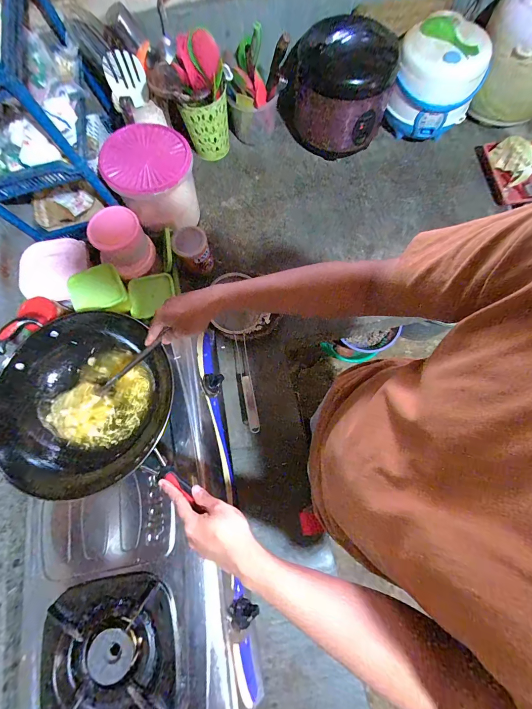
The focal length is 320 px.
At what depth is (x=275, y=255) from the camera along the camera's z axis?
33.70 inches

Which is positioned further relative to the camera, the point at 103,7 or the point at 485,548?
the point at 103,7

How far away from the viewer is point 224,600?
0.581 meters

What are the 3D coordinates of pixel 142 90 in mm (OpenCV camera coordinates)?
(-302, -647, 748)

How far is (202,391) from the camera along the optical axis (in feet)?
2.239

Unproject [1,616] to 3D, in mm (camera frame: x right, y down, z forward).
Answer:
(-458, 450, 585)

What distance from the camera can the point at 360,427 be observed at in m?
0.399

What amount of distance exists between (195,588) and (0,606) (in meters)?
0.342

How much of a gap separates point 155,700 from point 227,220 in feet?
3.225

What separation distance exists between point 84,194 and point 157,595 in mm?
955

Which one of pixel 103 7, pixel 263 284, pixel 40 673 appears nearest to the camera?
pixel 263 284

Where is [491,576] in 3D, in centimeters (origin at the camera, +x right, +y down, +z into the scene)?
(15.4, 15.0, 22.4)

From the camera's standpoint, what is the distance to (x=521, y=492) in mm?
215

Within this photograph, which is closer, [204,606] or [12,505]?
[204,606]

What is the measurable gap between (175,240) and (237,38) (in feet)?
1.926

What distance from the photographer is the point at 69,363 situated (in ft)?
2.041

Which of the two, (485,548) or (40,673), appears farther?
(40,673)

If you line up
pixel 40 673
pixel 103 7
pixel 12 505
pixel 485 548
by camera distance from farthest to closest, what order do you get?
pixel 103 7, pixel 12 505, pixel 40 673, pixel 485 548

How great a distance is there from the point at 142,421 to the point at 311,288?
0.408 m

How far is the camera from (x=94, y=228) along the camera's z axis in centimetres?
66.9

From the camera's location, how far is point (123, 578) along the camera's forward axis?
57.4 cm

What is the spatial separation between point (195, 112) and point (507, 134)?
3.023ft

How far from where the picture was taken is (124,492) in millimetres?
610
